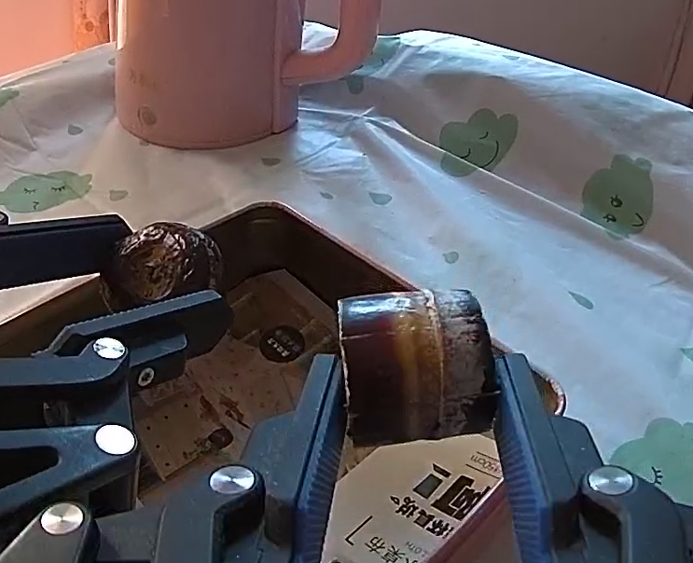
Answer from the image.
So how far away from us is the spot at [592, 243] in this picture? Approximately 0.291 metres
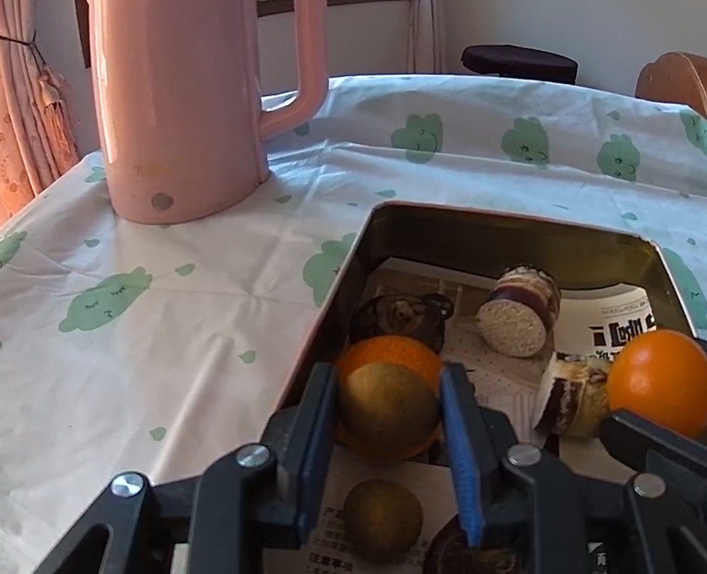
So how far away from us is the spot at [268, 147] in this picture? Approximately 0.372 metres
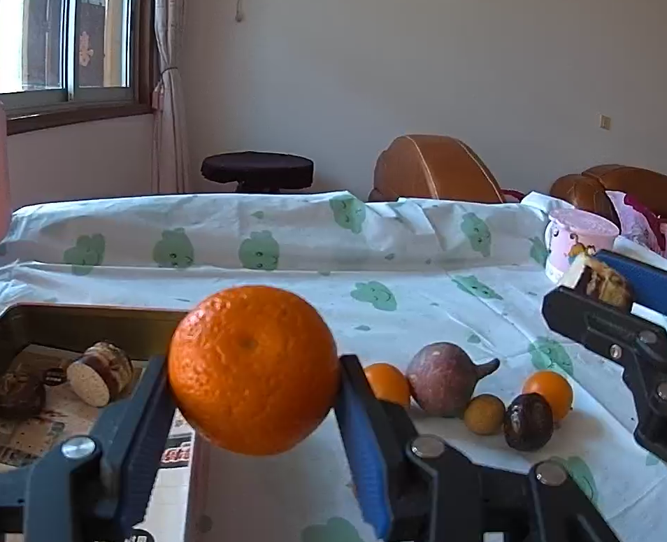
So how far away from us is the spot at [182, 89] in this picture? Approximately 2.339 metres
